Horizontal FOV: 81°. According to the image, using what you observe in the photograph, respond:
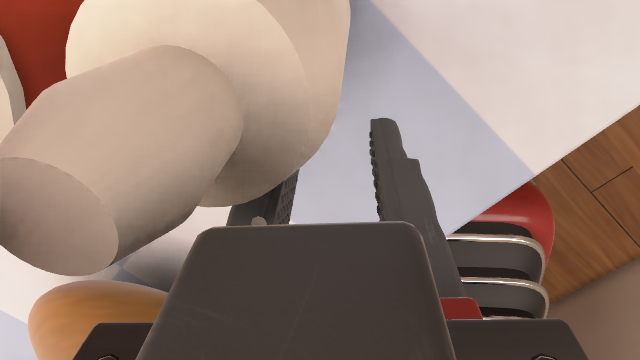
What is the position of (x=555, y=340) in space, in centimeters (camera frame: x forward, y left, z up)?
(5.7, -3.6, -2.5)

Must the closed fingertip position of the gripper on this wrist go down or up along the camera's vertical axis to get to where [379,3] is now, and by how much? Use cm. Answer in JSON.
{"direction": "up", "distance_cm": 8.9}

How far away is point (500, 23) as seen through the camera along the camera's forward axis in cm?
22.9

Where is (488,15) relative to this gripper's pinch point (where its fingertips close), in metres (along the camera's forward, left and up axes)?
(0.059, -0.095, 0.081)

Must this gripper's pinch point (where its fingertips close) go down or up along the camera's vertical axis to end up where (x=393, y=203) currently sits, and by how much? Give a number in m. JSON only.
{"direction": "down", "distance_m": 0.026}

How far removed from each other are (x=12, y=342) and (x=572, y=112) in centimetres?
61.2

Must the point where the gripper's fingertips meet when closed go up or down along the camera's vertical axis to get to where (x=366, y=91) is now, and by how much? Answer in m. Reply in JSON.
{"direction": "up", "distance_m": 0.042}

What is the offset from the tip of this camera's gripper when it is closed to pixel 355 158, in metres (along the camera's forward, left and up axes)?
(0.115, -0.020, -0.003)

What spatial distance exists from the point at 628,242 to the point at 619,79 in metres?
1.217

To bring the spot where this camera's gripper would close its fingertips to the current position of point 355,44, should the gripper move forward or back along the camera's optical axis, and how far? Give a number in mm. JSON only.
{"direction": "forward", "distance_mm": 74}

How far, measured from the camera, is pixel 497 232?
87.0cm

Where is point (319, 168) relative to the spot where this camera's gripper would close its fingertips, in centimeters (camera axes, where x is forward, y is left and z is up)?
(12.2, 0.7, -1.0)

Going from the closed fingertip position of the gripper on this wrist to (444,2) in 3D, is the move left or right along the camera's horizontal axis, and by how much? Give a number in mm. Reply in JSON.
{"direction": "right", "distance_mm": 68}

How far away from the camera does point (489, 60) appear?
0.240m

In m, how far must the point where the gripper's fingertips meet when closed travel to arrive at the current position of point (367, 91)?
0.102

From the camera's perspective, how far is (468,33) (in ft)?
0.764

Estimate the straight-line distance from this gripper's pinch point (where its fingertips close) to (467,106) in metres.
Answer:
0.133

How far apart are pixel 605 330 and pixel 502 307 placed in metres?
0.554

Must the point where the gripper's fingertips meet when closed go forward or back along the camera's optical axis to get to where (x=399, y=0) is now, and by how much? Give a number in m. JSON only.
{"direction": "forward", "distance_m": 0.060}

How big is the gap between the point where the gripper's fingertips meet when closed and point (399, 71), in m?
0.107
